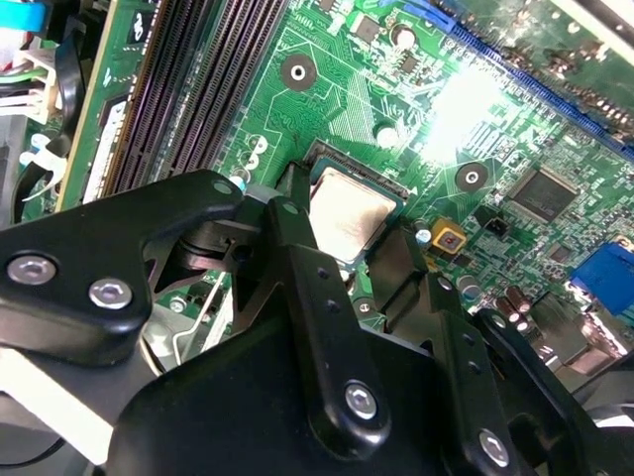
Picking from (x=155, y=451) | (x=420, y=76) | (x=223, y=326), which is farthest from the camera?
(x=223, y=326)

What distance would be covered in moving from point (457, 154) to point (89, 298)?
0.421ft

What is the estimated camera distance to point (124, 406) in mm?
60

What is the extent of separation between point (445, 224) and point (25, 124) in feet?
0.562

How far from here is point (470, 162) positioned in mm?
147

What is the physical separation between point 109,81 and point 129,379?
0.084 metres

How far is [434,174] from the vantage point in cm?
15.0

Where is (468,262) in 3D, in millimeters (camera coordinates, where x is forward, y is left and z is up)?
(169, -66, -11)

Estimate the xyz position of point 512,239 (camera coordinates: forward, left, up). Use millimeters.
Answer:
(163, -82, -2)

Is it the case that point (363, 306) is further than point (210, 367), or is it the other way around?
point (363, 306)

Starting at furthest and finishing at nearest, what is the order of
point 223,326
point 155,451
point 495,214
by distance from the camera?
point 223,326 > point 495,214 > point 155,451

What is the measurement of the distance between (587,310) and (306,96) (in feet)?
0.516

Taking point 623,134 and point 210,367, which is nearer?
point 210,367

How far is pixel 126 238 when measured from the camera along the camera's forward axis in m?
0.077

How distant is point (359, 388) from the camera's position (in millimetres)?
66

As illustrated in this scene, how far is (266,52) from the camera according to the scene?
0.427 ft

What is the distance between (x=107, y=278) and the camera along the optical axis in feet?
0.221

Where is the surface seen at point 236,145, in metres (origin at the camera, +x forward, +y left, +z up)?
(0.147, 0.030, 0.034)

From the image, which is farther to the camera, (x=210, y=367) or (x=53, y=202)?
(x=53, y=202)

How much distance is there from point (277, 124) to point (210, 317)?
0.299ft

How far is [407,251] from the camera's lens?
135 millimetres

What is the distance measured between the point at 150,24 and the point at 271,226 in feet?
0.227

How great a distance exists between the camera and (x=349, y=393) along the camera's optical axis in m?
0.064
